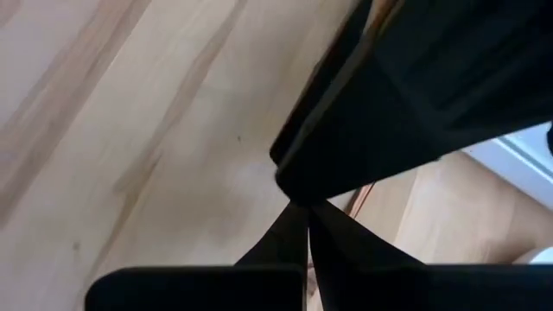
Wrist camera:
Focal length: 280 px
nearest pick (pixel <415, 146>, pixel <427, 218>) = Pixel <415, 146>
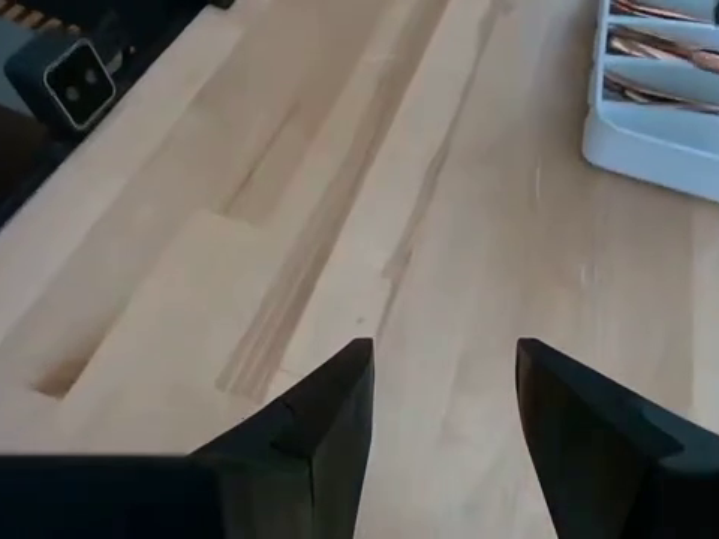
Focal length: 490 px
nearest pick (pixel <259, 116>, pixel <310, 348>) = Pixel <310, 348>
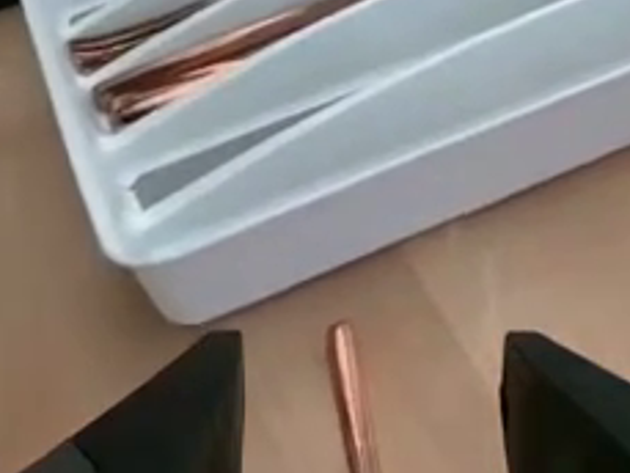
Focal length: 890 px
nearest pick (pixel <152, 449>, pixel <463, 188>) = Pixel <152, 449>
